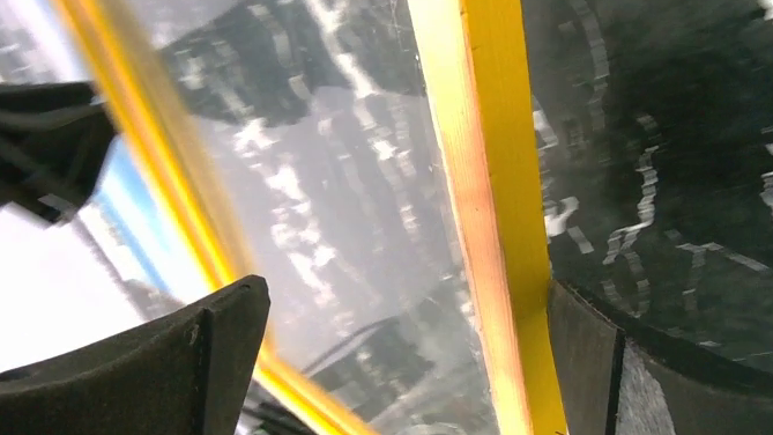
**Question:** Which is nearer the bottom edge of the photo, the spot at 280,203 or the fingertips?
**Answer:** the fingertips

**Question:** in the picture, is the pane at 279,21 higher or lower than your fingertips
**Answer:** higher

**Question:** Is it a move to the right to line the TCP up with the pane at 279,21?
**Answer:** nope

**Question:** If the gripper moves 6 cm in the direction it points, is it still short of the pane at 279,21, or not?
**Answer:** yep

